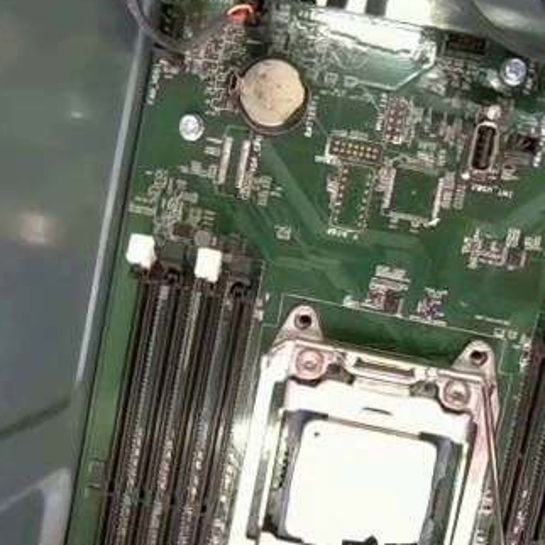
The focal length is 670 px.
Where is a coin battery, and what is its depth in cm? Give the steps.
Position in the image: (269, 92)
Endpoints: (247, 115), (295, 68)
Size in pixels = √((295 - 247)² + (115 - 68)²) = 67 px
True size ≈ 2.0 cm
Depth = focal length · true size / size in pixels = 670 · 2.0 / 67 = 20.0 cm
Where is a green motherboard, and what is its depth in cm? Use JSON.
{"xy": [393, 198], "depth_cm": 20.9}
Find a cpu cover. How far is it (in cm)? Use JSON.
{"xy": [368, 379], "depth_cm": 20.6}
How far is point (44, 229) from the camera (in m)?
0.170
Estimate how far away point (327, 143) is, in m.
0.208
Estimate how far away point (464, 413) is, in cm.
20.6
